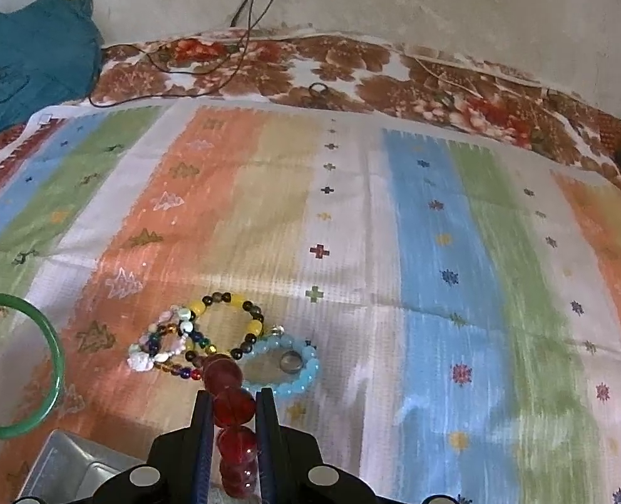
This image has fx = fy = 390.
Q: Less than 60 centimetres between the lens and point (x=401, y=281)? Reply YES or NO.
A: YES
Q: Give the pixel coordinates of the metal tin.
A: (x=66, y=460)
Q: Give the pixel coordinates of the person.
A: no person in view
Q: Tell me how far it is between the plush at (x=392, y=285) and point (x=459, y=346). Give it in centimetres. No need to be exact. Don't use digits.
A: not in this picture
